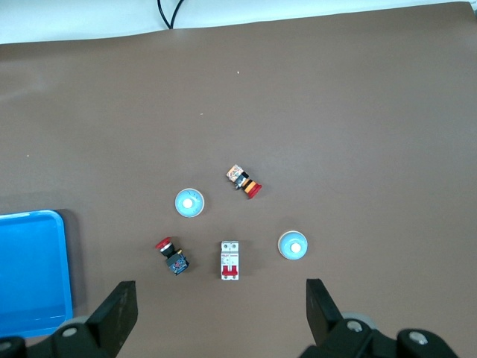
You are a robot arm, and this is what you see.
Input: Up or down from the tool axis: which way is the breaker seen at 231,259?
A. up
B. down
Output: B
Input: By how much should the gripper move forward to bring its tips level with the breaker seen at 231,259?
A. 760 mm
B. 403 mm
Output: B
